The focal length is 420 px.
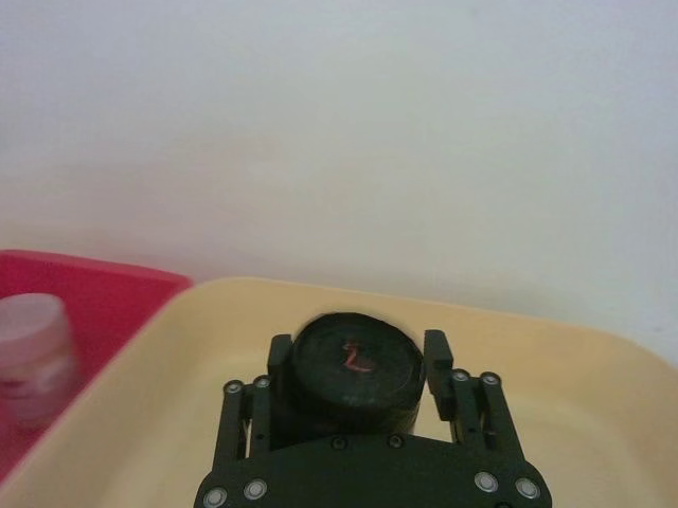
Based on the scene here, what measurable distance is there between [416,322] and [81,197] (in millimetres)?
341

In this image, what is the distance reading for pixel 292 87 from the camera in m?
0.328

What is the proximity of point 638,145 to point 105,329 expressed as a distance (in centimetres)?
45.4

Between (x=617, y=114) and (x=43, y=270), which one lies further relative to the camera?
(x=43, y=270)

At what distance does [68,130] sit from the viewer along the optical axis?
0.376 m

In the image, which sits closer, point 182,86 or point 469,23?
point 469,23

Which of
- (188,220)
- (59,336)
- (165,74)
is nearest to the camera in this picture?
(59,336)

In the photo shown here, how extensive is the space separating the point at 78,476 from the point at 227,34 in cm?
30.4

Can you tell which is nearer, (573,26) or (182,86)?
(573,26)

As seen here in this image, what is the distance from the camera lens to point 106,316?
359 millimetres

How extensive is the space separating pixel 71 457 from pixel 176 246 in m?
0.241

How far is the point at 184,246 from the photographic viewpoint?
41.0 cm

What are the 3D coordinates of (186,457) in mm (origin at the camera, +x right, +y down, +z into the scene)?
(-103, 136, 276)

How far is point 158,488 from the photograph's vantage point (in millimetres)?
257

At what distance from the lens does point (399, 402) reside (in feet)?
0.452

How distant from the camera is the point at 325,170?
355 mm

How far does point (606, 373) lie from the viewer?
1.056 ft

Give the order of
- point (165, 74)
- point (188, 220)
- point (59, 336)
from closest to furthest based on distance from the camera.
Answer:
point (59, 336) < point (165, 74) < point (188, 220)

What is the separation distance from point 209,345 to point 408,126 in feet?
0.758

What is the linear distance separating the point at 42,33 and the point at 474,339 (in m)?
0.433

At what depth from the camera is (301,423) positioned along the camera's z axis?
0.135 m

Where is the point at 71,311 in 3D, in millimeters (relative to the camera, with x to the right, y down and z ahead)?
(-238, 51, 365)

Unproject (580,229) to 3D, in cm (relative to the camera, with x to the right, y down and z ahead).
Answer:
(19.6, -2.1, 33.9)
